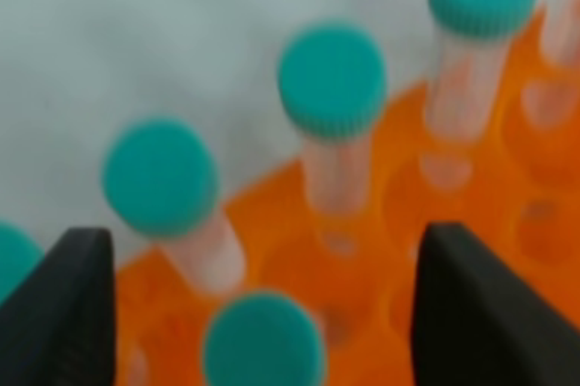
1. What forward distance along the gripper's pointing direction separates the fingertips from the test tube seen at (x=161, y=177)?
Around 3.4 cm forward.
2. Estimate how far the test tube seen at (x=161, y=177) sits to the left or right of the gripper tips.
1.7 cm left to line up with the test tube seen at (x=161, y=177).
